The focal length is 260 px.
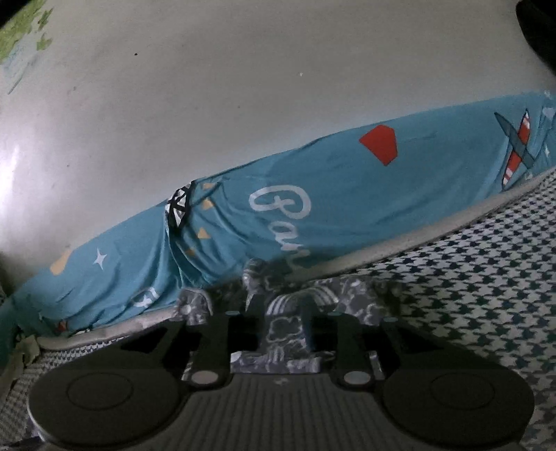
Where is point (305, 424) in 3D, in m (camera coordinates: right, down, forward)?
(0.005, 0.036, 0.042)

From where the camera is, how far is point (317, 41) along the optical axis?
1.146 feet

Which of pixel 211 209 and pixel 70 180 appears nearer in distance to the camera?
pixel 211 209

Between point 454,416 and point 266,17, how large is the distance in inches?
20.49

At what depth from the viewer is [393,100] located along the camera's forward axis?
15.27 inches

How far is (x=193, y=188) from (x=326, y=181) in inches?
8.13

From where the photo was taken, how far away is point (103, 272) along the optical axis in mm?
408

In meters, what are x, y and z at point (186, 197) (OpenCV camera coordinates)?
(-0.146, -0.065, 0.380)

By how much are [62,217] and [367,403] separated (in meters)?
0.69

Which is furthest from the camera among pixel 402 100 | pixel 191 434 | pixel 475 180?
pixel 402 100

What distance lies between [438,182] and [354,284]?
22.0 cm

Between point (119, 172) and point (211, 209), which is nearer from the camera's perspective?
point (211, 209)

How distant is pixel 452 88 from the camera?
0.37 metres

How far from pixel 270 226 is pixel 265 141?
15.8cm

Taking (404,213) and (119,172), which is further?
(119,172)

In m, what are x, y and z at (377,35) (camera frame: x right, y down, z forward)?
(0.177, -0.375, 0.340)

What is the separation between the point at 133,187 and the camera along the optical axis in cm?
44.2

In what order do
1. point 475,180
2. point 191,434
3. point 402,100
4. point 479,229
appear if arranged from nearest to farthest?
point 191,434, point 479,229, point 475,180, point 402,100

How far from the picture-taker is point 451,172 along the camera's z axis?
33.5cm

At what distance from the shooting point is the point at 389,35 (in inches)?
13.31

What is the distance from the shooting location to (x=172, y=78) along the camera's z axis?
1.197 ft

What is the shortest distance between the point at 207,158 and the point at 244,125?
8.6cm

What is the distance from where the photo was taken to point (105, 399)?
0.04 meters
